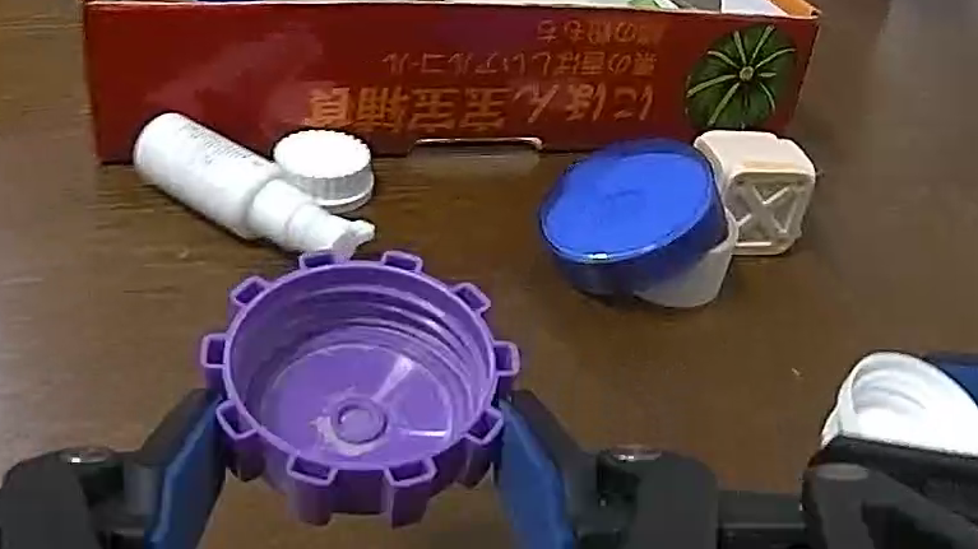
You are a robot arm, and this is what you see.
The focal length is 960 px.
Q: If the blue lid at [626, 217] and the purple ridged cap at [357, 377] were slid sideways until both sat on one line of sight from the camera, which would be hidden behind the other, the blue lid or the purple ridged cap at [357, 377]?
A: the blue lid
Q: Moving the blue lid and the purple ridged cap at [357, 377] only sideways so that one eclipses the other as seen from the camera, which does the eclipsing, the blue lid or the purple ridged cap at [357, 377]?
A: the purple ridged cap
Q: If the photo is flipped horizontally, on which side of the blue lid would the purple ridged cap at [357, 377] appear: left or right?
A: right
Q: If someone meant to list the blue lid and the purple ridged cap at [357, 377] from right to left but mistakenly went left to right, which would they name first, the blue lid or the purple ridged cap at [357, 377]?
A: the purple ridged cap
